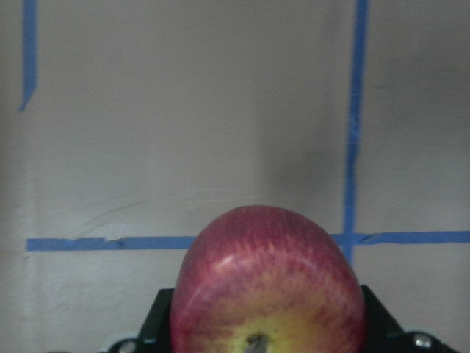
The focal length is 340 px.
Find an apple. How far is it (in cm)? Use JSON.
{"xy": [266, 284], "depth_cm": 11.9}
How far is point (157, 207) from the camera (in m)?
0.27
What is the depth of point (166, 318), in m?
0.13
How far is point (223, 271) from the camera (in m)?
0.12
